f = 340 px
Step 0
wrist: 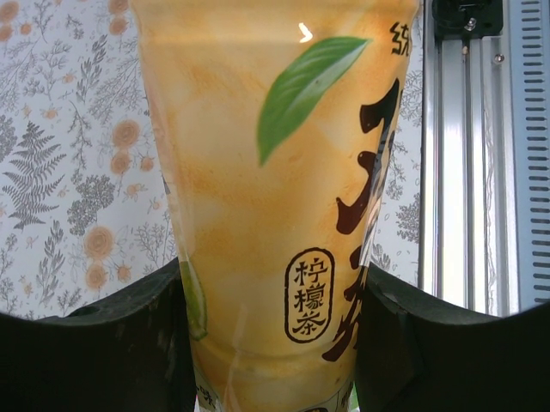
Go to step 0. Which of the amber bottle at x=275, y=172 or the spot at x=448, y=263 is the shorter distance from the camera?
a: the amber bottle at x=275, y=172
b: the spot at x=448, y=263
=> a
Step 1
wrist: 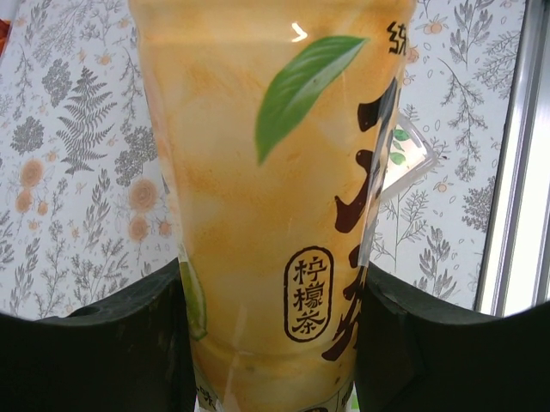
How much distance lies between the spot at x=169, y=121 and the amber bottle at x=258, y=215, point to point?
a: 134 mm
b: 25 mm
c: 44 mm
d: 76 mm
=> b
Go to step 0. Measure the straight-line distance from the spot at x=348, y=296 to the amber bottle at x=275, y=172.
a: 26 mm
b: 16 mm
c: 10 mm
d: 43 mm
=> d
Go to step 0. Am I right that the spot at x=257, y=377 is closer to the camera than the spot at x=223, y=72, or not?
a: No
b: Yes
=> a
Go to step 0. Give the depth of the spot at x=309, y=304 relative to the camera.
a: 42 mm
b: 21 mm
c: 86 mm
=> c
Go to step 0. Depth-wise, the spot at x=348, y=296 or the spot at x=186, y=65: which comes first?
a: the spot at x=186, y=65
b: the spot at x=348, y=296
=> a
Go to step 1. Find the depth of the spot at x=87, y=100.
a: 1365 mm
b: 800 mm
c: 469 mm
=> c
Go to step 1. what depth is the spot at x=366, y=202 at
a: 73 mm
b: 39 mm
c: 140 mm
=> a
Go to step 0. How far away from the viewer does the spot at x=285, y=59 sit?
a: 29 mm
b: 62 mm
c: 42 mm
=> b
